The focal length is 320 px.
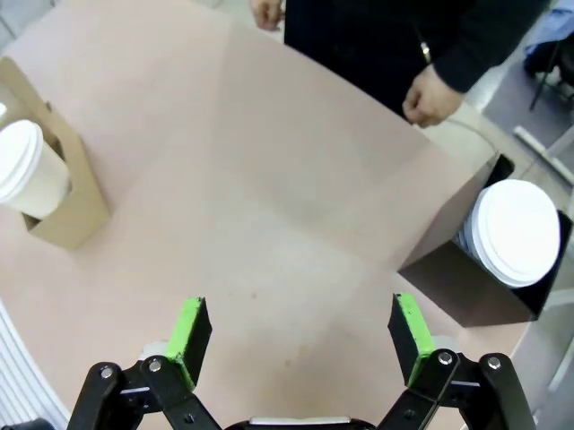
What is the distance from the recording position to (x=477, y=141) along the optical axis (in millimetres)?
1425

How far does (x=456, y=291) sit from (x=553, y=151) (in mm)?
1688

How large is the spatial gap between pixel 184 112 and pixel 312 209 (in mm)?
232

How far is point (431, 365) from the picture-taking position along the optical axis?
0.088m

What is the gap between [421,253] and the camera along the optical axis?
29.8 cm

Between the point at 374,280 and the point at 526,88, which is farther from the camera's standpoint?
the point at 526,88

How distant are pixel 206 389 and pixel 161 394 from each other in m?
0.283

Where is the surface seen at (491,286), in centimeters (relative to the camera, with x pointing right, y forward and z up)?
(16.4, 22.4, -5.2)

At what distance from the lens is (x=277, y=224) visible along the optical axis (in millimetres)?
380

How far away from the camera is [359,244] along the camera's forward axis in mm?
370

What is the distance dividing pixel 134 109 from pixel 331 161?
0.306 metres

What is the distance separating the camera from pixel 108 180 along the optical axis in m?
0.404

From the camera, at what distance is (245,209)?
0.386 metres

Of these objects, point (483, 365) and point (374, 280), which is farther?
point (374, 280)

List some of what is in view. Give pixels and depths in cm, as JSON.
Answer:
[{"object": "carrier", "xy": [67, 210], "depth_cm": 31.0}]

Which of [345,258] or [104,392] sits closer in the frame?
[104,392]

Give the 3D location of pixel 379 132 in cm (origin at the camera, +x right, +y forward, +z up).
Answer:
(12.4, 41.7, 12.1)

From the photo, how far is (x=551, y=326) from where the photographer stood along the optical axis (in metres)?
1.129
